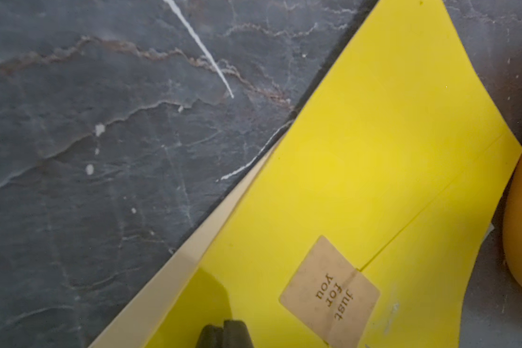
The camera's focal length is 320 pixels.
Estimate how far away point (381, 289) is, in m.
0.129
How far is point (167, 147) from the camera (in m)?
0.088
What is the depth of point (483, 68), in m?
0.150
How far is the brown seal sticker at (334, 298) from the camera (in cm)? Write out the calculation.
True size ≈ 2.8 cm
Endpoints: (310, 328), (358, 271)
Size in pixels = √((358 − 310)² + (328 − 271)²) = 75 px
Depth = focal length × true size / size in pixels = 320 × 2.8 / 75 = 11.9 cm
